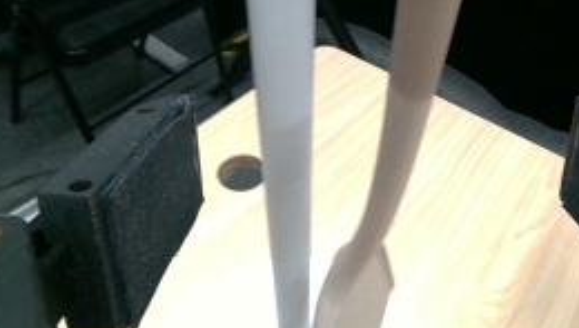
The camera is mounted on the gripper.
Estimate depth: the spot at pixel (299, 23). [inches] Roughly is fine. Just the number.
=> 5
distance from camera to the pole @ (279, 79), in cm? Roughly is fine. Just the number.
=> 15
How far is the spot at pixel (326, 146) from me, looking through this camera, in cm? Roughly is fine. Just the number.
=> 54
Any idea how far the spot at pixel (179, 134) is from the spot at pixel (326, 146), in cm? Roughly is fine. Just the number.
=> 45
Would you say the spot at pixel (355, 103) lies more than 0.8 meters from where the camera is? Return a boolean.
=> False
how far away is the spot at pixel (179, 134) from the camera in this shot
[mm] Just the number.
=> 95
